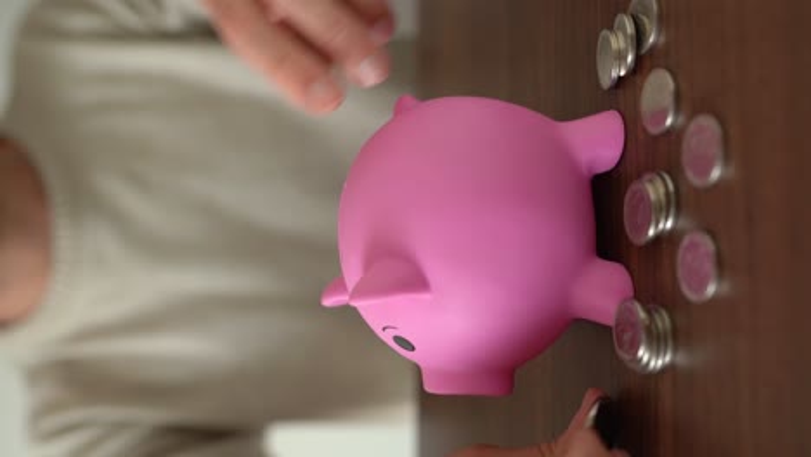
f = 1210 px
From the piggy bank ear at x=390, y=283 to pixel x=694, y=149 it is 11.3 centimetres.
From pixel x=314, y=32 to the pink piggy bank at x=475, y=236 it is 14.0 centimetres.
From pixel x=629, y=283 to pixel x=806, y=262 it is 10.0 centimetres.
The pink piggy bank at x=475, y=236 sits 43.0 centimetres from the camera.
The camera sees pixel x=629, y=283 at a depth of 42.8 centimetres.
The range from the camera to pixel x=314, y=32 is 51.8 centimetres.
